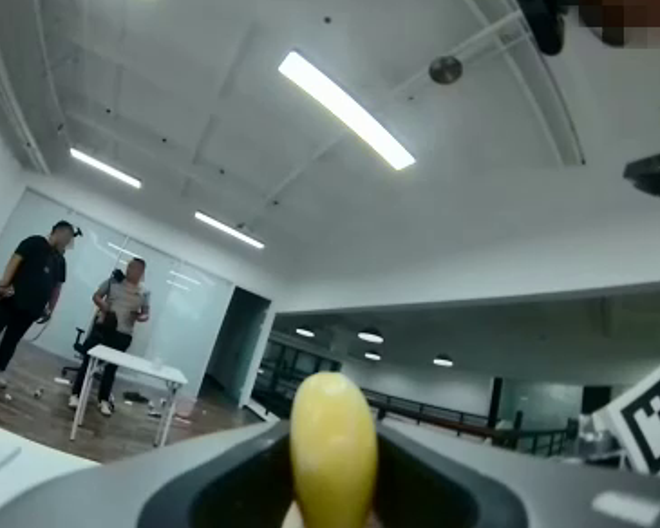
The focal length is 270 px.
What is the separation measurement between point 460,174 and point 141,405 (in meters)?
4.741

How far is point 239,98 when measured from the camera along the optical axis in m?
2.815

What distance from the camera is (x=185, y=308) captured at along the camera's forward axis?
4.448 meters

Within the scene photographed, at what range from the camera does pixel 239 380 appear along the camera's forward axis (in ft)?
16.449

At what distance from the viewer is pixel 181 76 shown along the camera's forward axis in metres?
2.586

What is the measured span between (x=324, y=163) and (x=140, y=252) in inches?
136.70

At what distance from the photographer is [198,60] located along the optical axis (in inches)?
93.60

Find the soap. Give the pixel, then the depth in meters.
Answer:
(328, 474), 0.067 meters

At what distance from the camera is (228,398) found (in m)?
4.961

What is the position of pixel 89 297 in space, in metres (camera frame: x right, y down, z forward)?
(-3.887, 0.454, 3.483)

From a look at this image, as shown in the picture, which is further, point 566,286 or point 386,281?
point 386,281

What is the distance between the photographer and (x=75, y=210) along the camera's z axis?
355.7cm

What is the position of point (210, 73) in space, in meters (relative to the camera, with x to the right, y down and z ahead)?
(-1.264, -2.104, 2.521)

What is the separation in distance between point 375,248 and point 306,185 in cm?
138.4

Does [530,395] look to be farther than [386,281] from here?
Yes

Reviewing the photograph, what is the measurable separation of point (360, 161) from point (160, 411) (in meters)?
4.016

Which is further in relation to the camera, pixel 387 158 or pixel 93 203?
pixel 93 203

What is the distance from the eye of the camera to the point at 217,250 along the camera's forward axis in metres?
5.019
